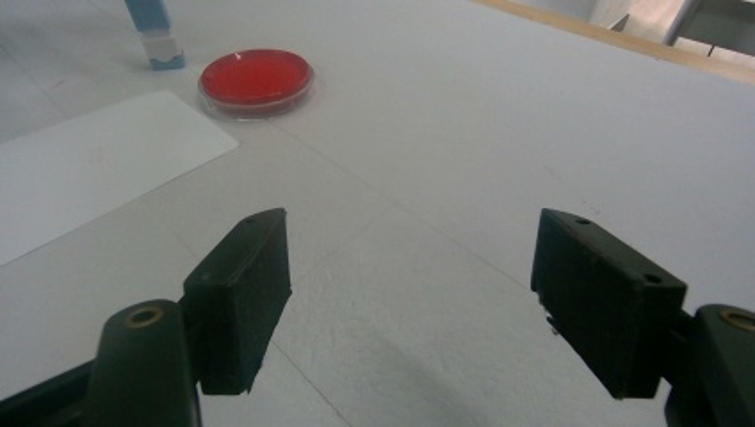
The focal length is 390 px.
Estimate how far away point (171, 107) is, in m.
0.26
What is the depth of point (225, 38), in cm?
34.5
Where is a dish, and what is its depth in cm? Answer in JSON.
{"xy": [257, 80], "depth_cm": 26.6}
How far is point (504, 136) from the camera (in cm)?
25.0
